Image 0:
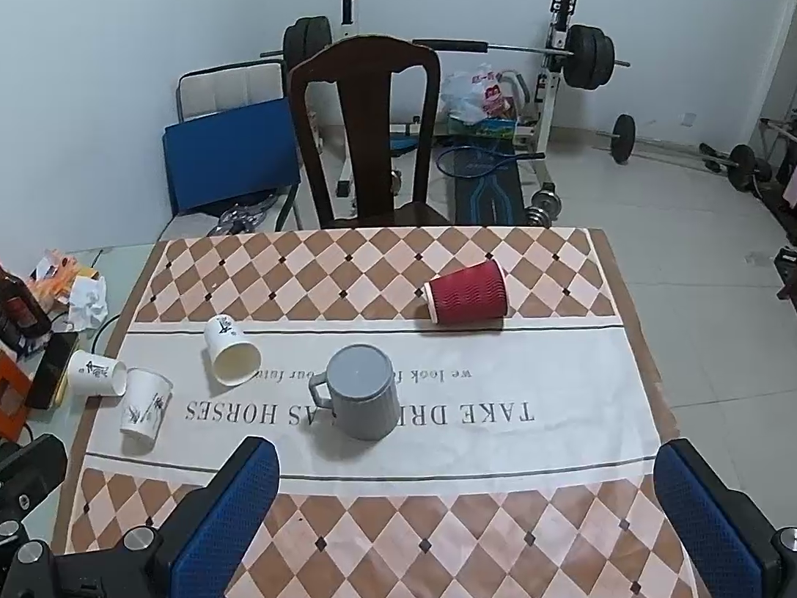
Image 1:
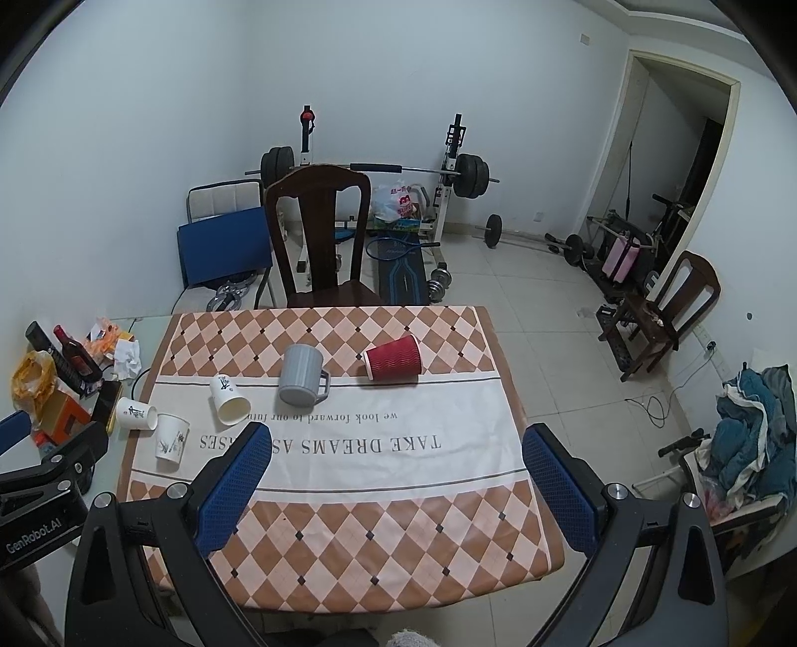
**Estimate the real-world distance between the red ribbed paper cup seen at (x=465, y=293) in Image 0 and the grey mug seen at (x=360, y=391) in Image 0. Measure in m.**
0.218 m

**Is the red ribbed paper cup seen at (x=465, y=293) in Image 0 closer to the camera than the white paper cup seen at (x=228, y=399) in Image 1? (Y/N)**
N

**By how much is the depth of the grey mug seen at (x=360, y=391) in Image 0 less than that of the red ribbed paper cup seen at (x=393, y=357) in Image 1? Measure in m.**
0.132 m

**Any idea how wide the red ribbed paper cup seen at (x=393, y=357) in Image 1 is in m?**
0.076 m

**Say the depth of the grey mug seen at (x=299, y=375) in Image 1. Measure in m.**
0.550 m

